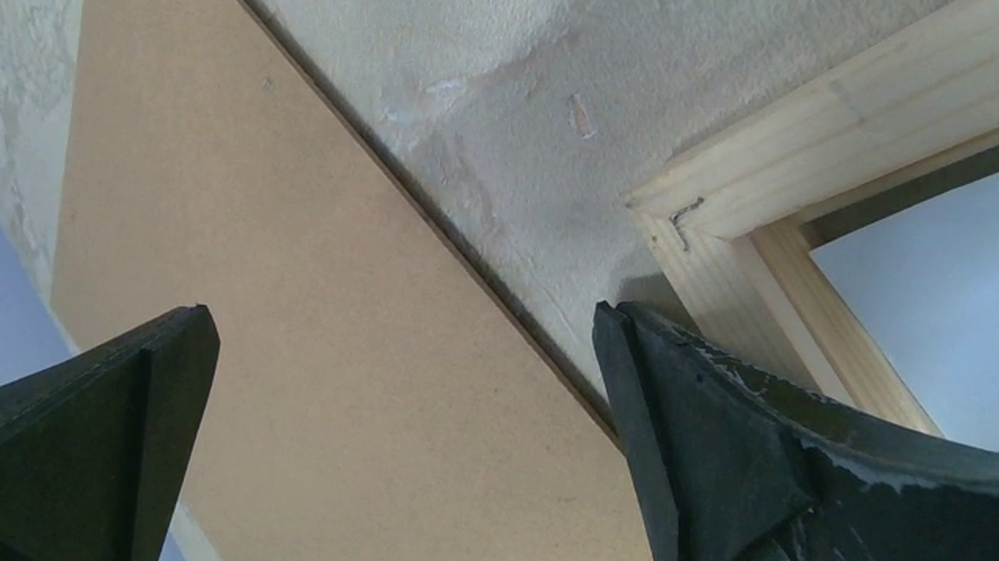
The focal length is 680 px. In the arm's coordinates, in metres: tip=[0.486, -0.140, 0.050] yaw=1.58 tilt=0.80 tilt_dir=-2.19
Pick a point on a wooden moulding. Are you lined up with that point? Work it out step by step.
Wooden moulding: at (988, 71)
Spot straight below the gripper: (500, 263)
Offset right in the picture ≈ 0.087 m
Offset up in the picture ≈ 0.063 m
Picture right, in the arm's axes = (cos(yaw), sin(yaw)) = (cos(1.58), sin(1.58)) = (-0.009, 1.000)
Picture up, in the arm's axes = (-sin(yaw), cos(yaw)) = (-1.000, -0.009)
Move = offset right × picture right + offset up × picture up = 0.087 × (-0.009, 1.000) + 0.063 × (-1.000, -0.009) = (-0.064, 0.086) m
Goal = tip + move = (0.486, -0.140) + (-0.064, 0.086) = (0.422, -0.054) m
Length of the move = √((-0.064)² + 0.086²) = 0.107 m
Lined up (within 0.02 m)? 0.107 ≥ 0.02, so no
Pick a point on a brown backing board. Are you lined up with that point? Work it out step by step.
Brown backing board: at (406, 454)
Spot straight below the gripper: (500, 263)
Offset right in the picture ≈ -0.035 m
Offset up in the picture ≈ -0.085 m
Picture right, in the arm's axes = (cos(yaw), sin(yaw)) = (cos(1.58), sin(1.58)) = (-0.009, 1.000)
Picture up, in the arm's axes = (-sin(yaw), cos(yaw)) = (-1.000, -0.009)
Move = offset right × picture right + offset up × picture up = -0.035 × (-0.009, 1.000) + (-0.085) × (-1.000, -0.009) = (0.085, -0.034) m
Goal = tip + move = (0.486, -0.140) + (0.085, -0.034) = (0.571, -0.174) m
Length of the move = √(0.085² + (-0.034)²) = 0.092 m
Lined up (within 0.02 m)? 0.092 ≥ 0.02, so no
